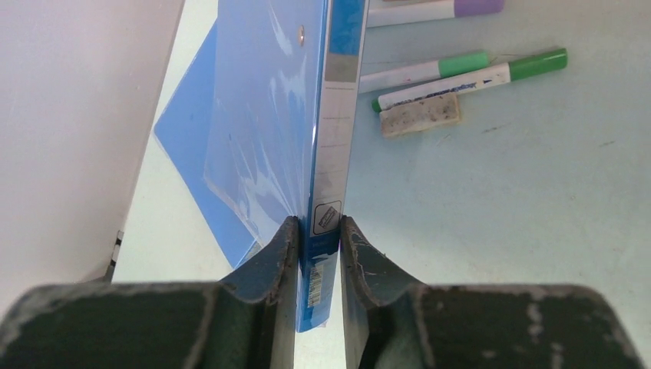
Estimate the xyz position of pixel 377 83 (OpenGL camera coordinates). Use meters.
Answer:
(0.039, 0.080, -0.257)

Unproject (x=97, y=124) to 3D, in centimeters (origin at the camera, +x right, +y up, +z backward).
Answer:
(-30.1, 8.1, -42.9)

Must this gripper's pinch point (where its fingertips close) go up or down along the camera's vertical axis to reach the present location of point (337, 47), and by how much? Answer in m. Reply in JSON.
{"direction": "up", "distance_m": 0.063}

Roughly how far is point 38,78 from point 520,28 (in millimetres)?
478

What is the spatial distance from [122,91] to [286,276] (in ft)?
1.548

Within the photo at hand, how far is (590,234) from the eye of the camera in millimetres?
181

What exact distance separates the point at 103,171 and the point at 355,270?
477 millimetres

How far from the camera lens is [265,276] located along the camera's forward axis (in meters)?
0.083

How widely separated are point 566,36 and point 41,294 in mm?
263

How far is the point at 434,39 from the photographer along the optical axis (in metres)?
0.241

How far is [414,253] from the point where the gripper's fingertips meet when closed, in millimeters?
104

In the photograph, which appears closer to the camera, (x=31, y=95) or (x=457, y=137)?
(x=457, y=137)

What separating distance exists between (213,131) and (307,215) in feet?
0.780

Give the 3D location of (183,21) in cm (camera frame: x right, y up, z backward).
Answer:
(-17.9, 20.5, -40.8)

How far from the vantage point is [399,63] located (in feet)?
0.829

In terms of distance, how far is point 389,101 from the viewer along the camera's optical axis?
24.2 centimetres

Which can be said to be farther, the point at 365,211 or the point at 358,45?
the point at 365,211

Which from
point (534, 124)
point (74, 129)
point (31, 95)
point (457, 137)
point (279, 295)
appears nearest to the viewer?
point (279, 295)

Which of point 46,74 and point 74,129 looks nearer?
point 46,74

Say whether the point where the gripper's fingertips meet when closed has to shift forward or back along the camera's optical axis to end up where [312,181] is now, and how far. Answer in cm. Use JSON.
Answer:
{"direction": "back", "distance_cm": 2.7}

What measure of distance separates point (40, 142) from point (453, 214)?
0.457m

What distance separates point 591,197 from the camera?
0.183 m

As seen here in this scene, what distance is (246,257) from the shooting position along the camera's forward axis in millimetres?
279

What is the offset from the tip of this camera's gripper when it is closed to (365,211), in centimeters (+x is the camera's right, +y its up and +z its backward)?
(3.1, -0.1, -10.1)

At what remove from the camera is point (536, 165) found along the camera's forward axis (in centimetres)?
19.9

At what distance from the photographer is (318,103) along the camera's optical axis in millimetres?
113

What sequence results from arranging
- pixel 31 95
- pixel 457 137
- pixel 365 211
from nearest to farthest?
pixel 457 137
pixel 365 211
pixel 31 95
